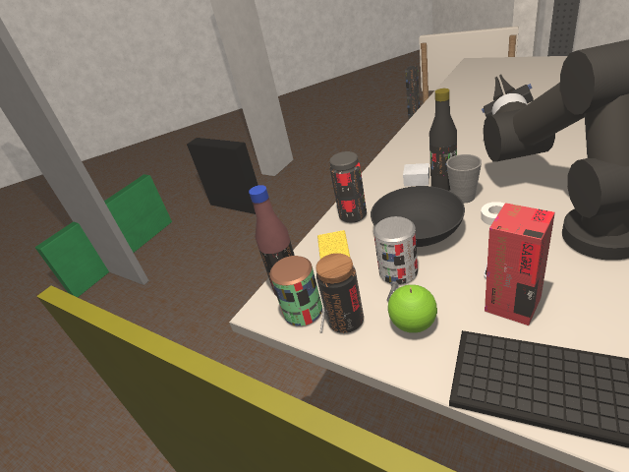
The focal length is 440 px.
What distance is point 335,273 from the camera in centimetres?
68.3

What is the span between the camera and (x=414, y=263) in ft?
2.644

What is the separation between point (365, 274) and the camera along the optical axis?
0.865 m

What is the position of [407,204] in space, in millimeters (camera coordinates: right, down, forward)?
(208, -72, 988)

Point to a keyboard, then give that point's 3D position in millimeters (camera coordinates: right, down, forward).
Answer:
(543, 386), at (312, 205, 598)

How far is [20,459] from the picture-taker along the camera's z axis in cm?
164.4

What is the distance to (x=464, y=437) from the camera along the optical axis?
1401 mm

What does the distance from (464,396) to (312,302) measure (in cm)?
28.4

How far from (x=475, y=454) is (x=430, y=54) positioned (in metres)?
1.683

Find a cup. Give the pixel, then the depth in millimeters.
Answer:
(464, 178), 941 millimeters

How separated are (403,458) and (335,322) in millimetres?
438

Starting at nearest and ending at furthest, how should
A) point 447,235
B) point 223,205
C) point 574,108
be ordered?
point 574,108 → point 447,235 → point 223,205

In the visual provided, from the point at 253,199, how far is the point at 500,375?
463 mm

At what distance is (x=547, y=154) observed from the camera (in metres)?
1.080

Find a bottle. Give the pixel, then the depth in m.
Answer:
[269,231], 0.765 m

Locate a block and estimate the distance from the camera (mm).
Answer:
(416, 174), 1063 mm

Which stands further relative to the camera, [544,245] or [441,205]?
[441,205]

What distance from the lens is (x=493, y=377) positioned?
62.3 cm

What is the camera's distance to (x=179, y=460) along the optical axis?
0.714 meters

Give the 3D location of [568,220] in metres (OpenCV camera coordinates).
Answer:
(0.476, -0.029, 0.825)
